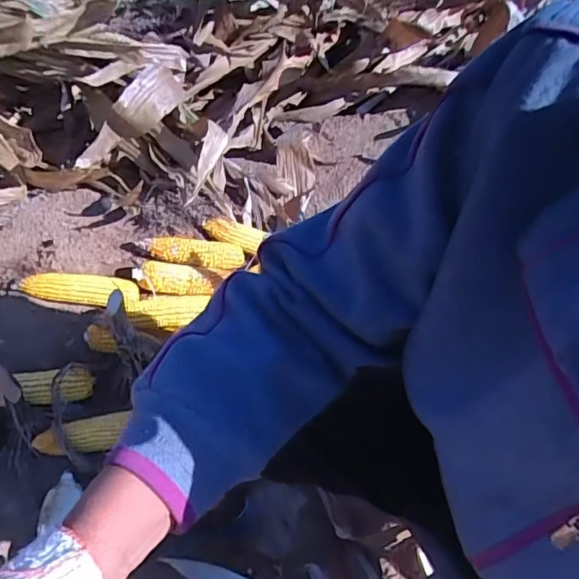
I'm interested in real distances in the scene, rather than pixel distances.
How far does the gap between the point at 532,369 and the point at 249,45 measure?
52.04 inches

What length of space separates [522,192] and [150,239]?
76.8 cm

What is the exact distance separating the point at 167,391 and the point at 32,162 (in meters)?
0.994

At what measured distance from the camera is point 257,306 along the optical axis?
0.339 meters

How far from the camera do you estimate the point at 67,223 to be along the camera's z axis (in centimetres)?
99.0

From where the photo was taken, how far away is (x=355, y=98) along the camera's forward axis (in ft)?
4.443

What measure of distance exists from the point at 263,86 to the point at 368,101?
1.231 ft

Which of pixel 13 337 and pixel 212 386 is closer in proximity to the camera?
pixel 212 386

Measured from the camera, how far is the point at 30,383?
0.773 meters

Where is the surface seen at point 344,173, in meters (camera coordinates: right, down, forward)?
(0.125, -0.262, 1.171)

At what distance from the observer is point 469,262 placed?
0.832ft

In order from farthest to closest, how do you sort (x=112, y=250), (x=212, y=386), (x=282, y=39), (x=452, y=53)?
(x=452, y=53), (x=282, y=39), (x=112, y=250), (x=212, y=386)

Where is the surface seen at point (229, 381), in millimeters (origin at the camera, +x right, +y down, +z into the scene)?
(-37, 55, 314)

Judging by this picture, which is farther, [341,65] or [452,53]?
[452,53]

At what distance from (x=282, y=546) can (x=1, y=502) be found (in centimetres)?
40.4

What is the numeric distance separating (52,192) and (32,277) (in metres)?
0.294

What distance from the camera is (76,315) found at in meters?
0.879

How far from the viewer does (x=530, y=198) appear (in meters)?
0.225

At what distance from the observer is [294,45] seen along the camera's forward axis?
1.385 metres

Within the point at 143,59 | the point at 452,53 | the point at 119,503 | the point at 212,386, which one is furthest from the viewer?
the point at 452,53

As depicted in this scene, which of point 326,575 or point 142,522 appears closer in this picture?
point 142,522

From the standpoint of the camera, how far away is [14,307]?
2.781 ft

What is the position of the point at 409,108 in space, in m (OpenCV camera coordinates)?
(0.330, -0.500, 1.430)
